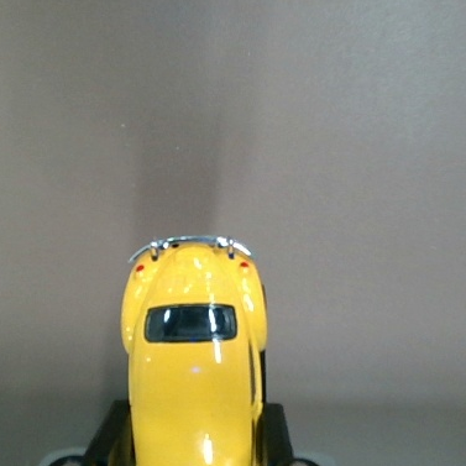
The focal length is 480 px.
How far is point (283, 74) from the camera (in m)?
0.289
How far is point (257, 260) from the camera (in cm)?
29.8
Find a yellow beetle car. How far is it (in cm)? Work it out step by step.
Position in the image: (194, 309)
Opposite edges: (130, 393), (262, 393)
Size in pixels = 262 - 130 = 132 px
Physical size ≈ 3.9 cm
Distance from the camera = focal length * physical size / size in pixels = 480 * 3.9 / 132 = 14.2 cm
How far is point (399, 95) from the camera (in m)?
0.288
